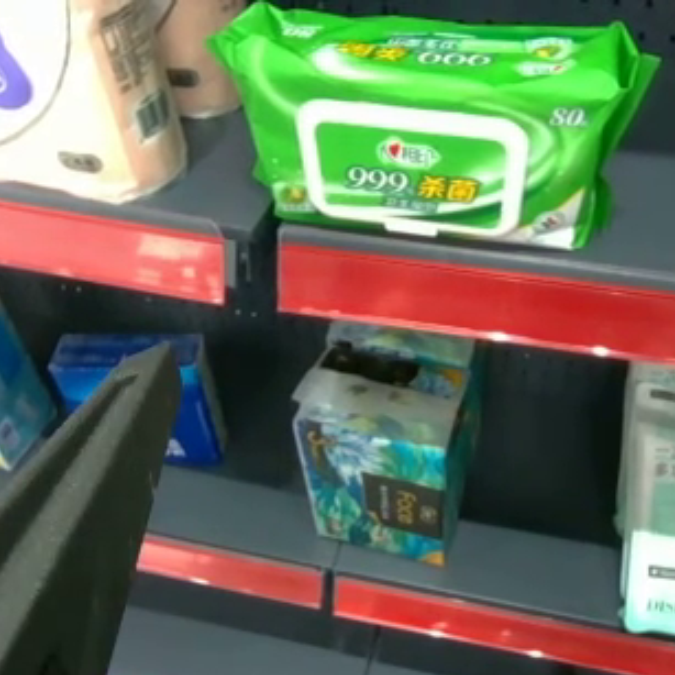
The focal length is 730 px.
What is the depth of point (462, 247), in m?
0.402
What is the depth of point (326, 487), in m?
0.647
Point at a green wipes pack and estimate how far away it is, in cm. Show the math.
Pixel: (440, 128)
Endpoints: (249, 116), (620, 137)
Size in pixels = √((620 - 249)² + (137 - 116)²) = 372 px
True size ≈ 18.6 cm
Depth = focal length × true size / size in pixels = 730 × 18.6 / 372 = 36.5 cm
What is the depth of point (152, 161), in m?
0.422
